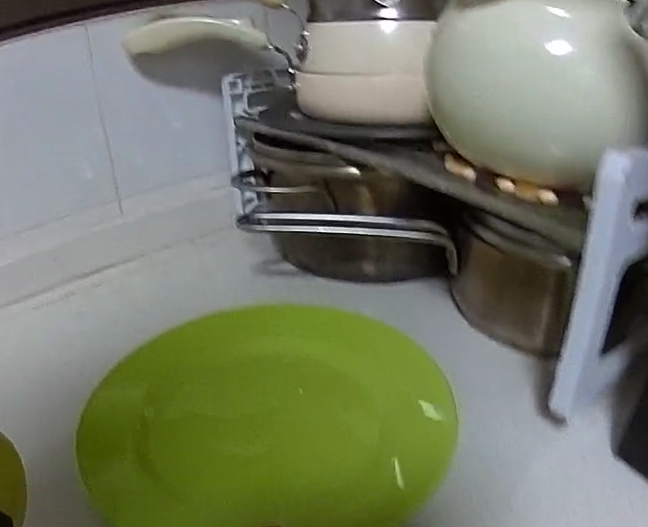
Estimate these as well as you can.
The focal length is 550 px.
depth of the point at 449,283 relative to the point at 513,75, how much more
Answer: The point at 449,283 sits deeper in the scene than the point at 513,75, by 0.204 m.
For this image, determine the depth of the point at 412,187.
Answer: From the lens, the point at 412,187 is about 0.432 m away.
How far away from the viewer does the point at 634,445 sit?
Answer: The range from the camera to the point at 634,445 is 0.274 m.
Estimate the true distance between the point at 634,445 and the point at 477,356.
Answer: A string stretched from the point at 634,445 to the point at 477,356 would measure 0.134 m.
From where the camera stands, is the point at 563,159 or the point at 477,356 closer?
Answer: Weighing the point at 563,159 against the point at 477,356 for camera distance, the nearer is the point at 563,159.
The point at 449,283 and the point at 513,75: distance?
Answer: A string stretched from the point at 449,283 to the point at 513,75 would measure 0.237 m.
